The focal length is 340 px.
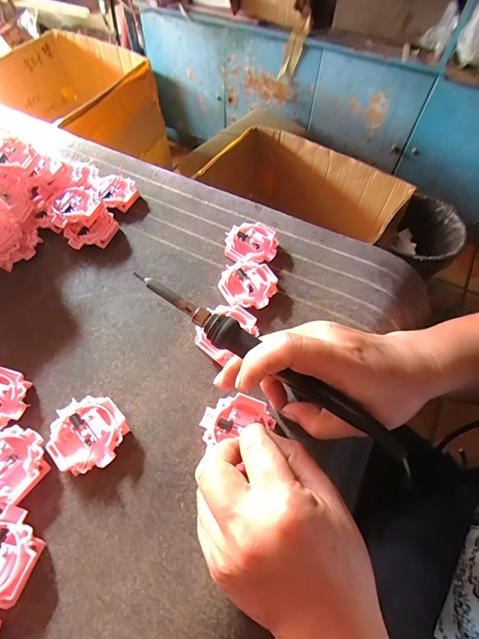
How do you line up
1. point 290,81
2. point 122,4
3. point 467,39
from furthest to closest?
point 122,4 > point 290,81 > point 467,39

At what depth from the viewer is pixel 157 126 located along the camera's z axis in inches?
40.86

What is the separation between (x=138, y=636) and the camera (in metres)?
0.20

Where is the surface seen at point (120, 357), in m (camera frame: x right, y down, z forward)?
(-0.103, 0.033, 0.297)

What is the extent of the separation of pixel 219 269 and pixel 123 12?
143.9 centimetres

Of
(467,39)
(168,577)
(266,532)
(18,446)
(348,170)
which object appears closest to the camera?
(266,532)

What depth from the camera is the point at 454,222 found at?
96.9cm

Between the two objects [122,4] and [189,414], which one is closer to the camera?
[189,414]

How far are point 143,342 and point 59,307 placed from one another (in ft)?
0.31

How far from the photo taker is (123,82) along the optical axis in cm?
92.3

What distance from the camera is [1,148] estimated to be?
1.158 feet

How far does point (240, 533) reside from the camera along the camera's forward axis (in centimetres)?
17.8

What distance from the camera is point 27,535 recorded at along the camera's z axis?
221 mm

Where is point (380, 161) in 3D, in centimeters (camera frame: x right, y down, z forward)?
(50.6, -56.4, 123.3)

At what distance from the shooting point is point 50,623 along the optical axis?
0.21 meters

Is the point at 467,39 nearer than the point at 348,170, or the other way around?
the point at 348,170

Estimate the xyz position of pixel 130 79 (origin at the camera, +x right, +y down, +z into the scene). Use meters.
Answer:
(-0.293, -0.648, 0.930)

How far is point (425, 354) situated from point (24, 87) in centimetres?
130.8

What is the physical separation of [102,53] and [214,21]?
0.37 m

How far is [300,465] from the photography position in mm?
222

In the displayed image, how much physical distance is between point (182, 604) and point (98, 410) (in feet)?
0.45

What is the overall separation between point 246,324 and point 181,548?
0.562ft

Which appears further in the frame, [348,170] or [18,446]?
[348,170]
